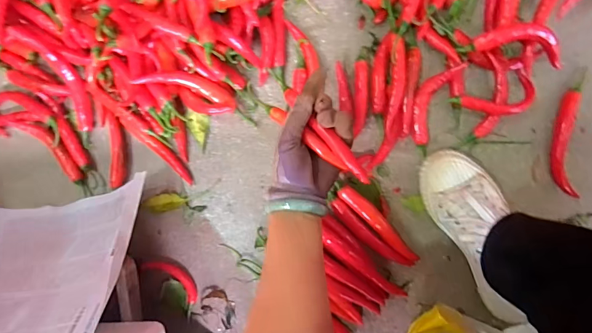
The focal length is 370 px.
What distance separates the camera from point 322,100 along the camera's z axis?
383 millimetres

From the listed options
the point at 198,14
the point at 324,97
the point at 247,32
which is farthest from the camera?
the point at 247,32

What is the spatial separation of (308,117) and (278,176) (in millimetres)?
71

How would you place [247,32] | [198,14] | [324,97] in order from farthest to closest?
[247,32] → [198,14] → [324,97]

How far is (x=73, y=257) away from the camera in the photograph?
48.8cm

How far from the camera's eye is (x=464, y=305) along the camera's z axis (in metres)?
0.514

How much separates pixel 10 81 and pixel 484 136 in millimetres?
704

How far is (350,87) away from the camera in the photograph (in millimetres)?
526

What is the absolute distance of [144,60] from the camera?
50.9cm

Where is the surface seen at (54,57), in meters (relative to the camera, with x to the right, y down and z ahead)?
(-0.332, -0.150, 0.511)

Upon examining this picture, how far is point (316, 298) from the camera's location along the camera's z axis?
33.3 centimetres

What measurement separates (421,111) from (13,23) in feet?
1.919

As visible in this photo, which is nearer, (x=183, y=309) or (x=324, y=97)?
(x=324, y=97)

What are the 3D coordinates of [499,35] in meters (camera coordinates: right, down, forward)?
(0.257, -0.166, 0.470)

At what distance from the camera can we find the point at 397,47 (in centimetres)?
49.6

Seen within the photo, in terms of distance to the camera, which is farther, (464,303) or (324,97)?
(464,303)

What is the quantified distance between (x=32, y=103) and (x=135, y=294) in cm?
32.2

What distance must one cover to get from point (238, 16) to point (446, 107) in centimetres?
31.2

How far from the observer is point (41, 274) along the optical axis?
0.476 m

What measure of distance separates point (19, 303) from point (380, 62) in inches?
21.51

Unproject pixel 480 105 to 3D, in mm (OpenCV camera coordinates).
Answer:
(240, -79, 483)

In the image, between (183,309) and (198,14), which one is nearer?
(198,14)

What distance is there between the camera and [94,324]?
0.391 m
